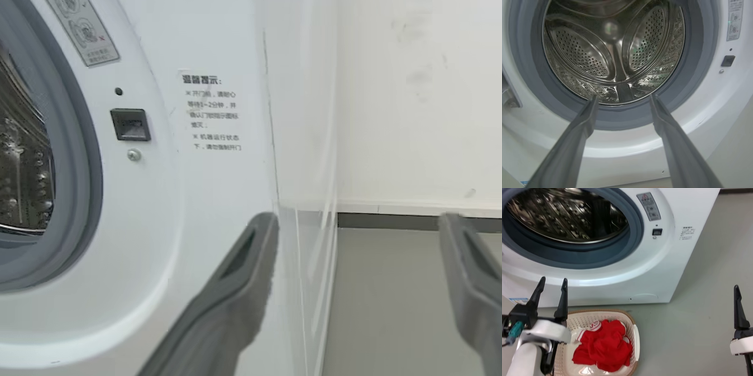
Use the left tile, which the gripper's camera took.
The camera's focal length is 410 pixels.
> What's the camera's distance to the white wall near x=486, y=57? [centimetres]
That's 72.4 centimetres.
> Any idea how far point x=52, y=260 is from the white wall near x=486, y=57? [centimetres]
Best guess: 77.3 centimetres.
> What is the depth value of point x=205, y=46? [centimetres]
Close to 24.4 centimetres.
> the depth at point x=161, y=51? [centimetres]
Its depth is about 25.2 centimetres.
> Point x=113, y=320 or point x=217, y=48, which one's closer?
The nearer one is point x=217, y=48.
